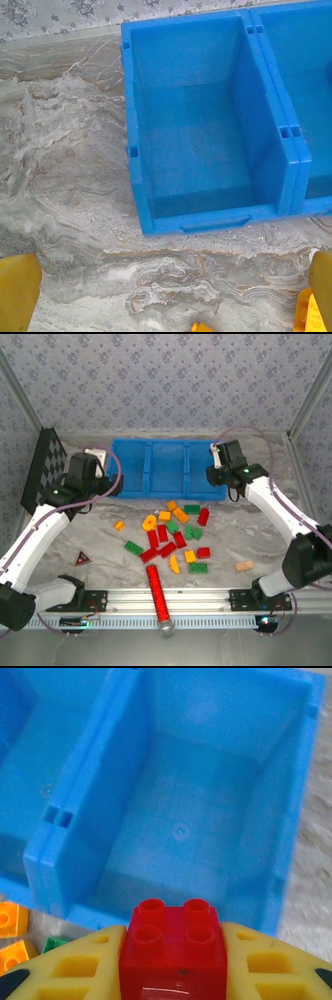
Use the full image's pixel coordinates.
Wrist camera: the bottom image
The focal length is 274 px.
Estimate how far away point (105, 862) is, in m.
0.276
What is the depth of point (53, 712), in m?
0.325
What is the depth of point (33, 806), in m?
0.295
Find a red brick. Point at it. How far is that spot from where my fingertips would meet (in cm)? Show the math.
Where the fingertips would meet: pixel (171, 939), depth ≈ 9.3 cm
Red brick: pixel (173, 945), depth ≈ 7.8 cm
Forward = object depth - fingertip depth = 7.8 - 9.3 = -1.5 cm
Right of the fingertips ≈ 0.0 cm
Down from the fingertips ≈ -0.4 cm
Straight-line distance = √(forward² + right² + down²) = √((-1.5)² + 0.0² + (-0.4)²) = 1.6 cm
